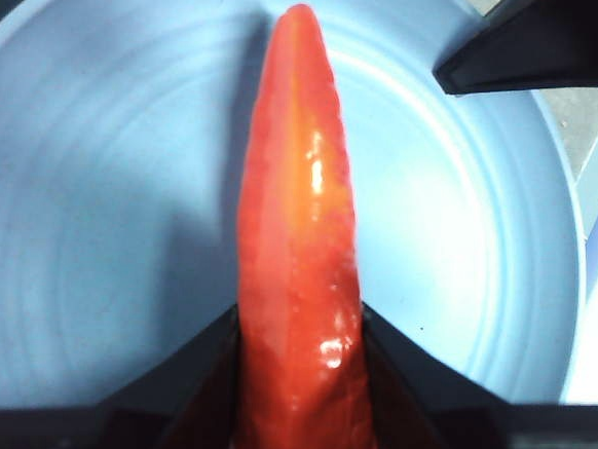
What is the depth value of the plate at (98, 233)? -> 14 cm
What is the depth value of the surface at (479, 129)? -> 18 cm
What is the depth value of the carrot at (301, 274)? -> 10 cm
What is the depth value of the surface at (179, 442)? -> 8 cm
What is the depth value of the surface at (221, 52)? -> 15 cm
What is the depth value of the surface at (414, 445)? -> 8 cm
